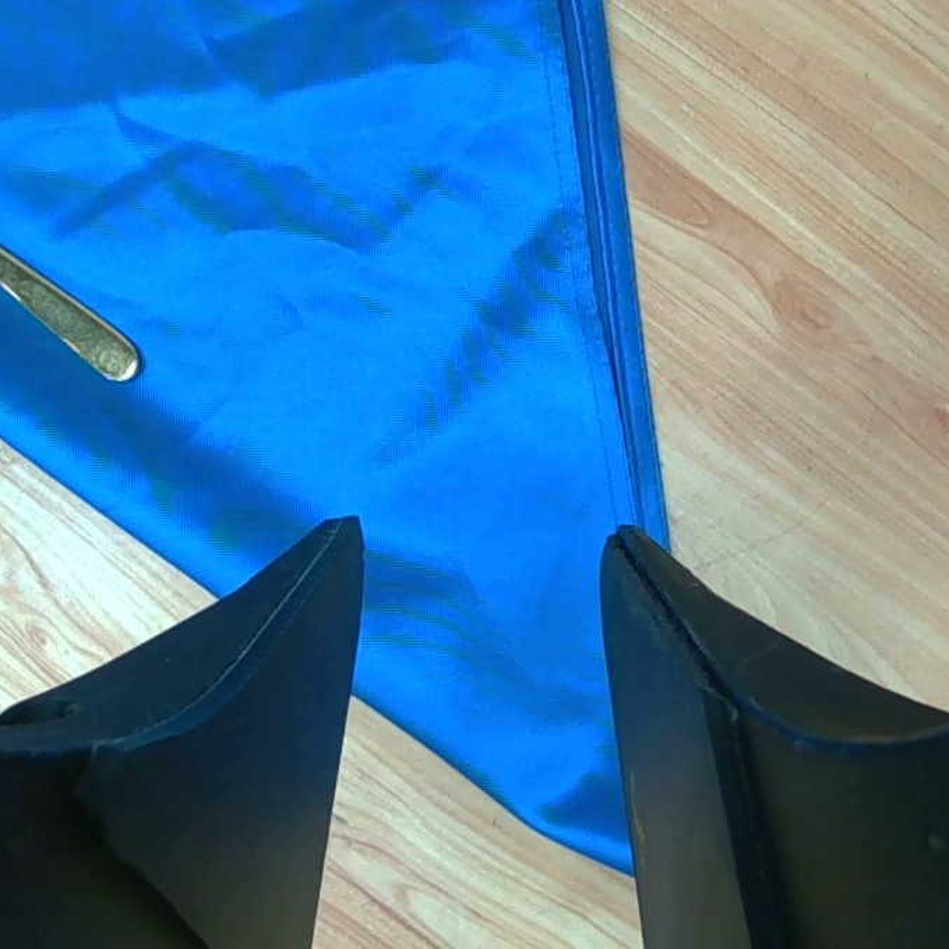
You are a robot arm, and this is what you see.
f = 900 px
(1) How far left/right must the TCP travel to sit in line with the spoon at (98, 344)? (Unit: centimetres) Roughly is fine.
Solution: Left 10 cm.
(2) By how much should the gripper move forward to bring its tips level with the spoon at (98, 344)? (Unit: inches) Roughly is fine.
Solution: 3 in.
